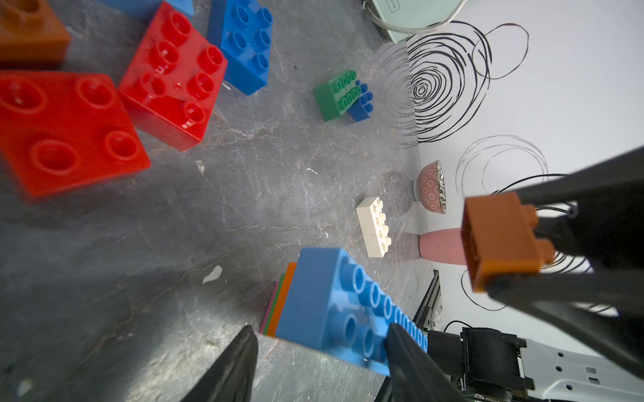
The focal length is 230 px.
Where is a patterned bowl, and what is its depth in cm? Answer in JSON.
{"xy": [430, 183], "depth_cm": 48.5}
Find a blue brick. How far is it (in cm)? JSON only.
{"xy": [338, 313], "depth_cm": 7.5}
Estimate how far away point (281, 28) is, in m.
0.188
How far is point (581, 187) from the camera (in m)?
0.095
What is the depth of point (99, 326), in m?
0.083
